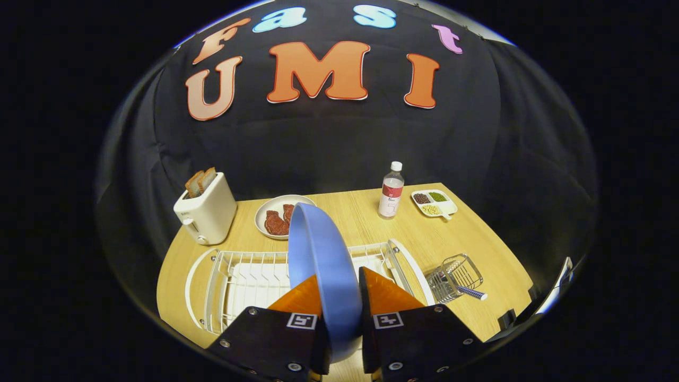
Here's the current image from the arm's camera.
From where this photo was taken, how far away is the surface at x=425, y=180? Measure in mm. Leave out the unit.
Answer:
760
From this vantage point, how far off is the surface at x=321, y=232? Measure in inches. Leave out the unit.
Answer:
4.7
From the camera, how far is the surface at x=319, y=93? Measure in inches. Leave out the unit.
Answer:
19.1
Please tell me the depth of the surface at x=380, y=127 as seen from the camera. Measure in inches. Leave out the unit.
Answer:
23.3
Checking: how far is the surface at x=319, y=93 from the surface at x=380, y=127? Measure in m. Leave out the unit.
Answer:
0.267
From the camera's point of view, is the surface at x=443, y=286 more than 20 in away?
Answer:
No
